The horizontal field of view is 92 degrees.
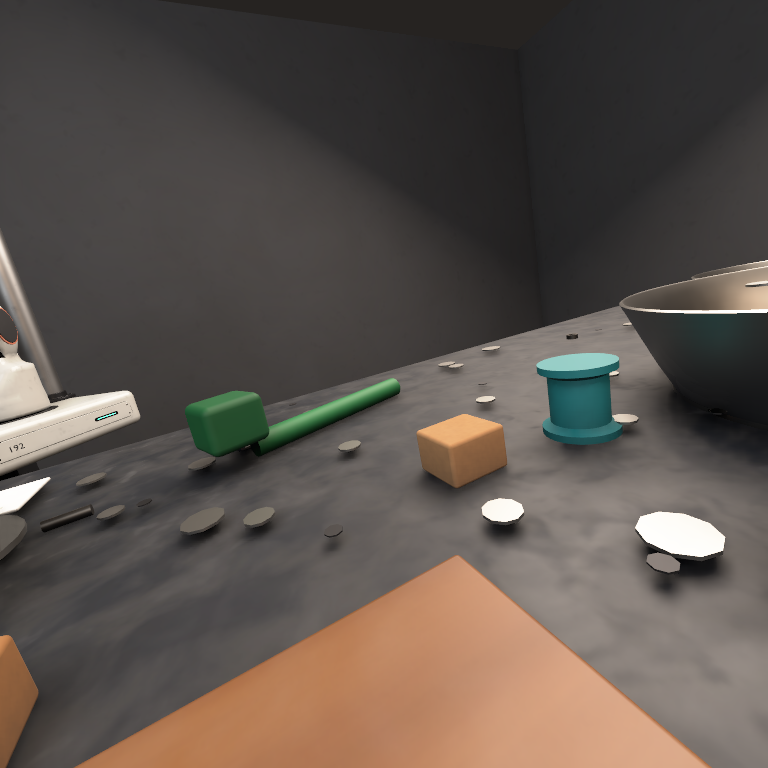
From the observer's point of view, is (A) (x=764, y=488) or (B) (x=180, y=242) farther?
(B) (x=180, y=242)

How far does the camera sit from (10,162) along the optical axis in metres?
1.514

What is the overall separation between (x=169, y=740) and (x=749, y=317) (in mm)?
341

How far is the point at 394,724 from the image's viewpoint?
0.114 meters

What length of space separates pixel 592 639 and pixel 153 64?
8.042 ft

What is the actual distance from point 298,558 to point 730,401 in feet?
1.054

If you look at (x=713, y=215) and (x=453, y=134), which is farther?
(x=453, y=134)

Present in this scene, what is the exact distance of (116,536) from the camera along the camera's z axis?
0.288m

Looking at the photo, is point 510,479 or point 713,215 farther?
point 713,215

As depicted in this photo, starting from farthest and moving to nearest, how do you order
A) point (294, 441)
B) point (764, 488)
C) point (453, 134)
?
point (453, 134) > point (294, 441) > point (764, 488)

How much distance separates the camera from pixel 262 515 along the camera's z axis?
25.9 centimetres

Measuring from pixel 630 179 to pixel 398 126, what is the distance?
1.389m

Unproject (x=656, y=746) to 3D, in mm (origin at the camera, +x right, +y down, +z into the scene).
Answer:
(71, 95, 97)

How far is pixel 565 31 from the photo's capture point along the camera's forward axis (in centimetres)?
224.8

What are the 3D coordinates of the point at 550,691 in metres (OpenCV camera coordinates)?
(0.051, 0.095, 0.114)

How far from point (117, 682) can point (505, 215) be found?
3.003 meters

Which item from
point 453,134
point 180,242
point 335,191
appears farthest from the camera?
point 453,134

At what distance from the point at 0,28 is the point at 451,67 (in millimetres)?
2204

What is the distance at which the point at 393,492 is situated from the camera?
0.898 ft

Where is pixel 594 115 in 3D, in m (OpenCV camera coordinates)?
(1.262, -1.609, 2.229)

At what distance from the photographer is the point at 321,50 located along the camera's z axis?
1990mm

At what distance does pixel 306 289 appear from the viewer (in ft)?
6.889

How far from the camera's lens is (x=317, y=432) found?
0.445 m
